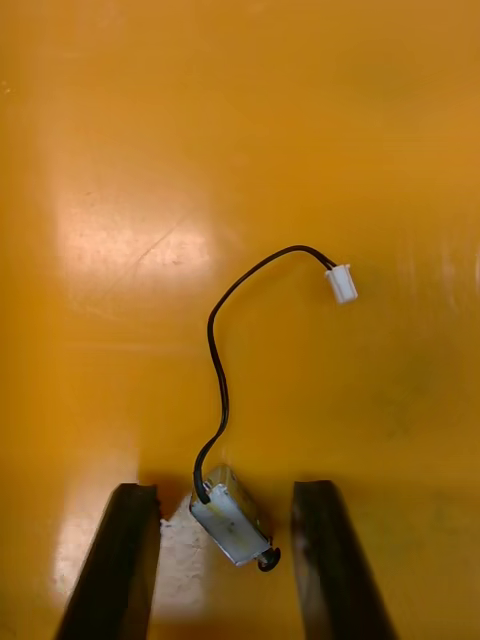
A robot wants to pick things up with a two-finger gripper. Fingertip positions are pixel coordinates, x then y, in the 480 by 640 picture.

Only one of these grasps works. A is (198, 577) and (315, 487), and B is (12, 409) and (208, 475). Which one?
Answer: A

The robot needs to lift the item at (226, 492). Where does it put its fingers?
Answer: [[183, 542], [285, 473]]

